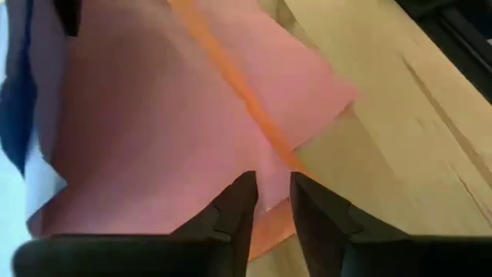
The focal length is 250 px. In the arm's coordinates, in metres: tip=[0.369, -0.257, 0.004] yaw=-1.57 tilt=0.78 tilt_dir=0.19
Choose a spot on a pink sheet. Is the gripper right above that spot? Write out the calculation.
Pink sheet: at (161, 138)
Spot straight below the gripper: (272, 187)
Gap right in the picture ≈ -0.057 m
Gap up in the picture ≈ 0.027 m
Picture right, in the arm's axes = (cos(yaw), sin(yaw)) = (cos(-1.57), sin(-1.57)) = (0.001, -1.000)
Picture up, in the arm's axes = (-sin(yaw), cos(yaw)) = (1.000, 0.001)
Move = gap right · picture right + gap up · picture up = -0.057 · (0.001, -1.000) + 0.027 · (1.000, 0.001) = (0.027, 0.057) m
New position = tip + move = (0.369, -0.257) + (0.027, 0.057) = (0.396, -0.200) m
Length of the move = √(0.027² + 0.057²) = 0.063 m
Lined up (within 0.02 m)? 0.063 ≥ 0.02, so no
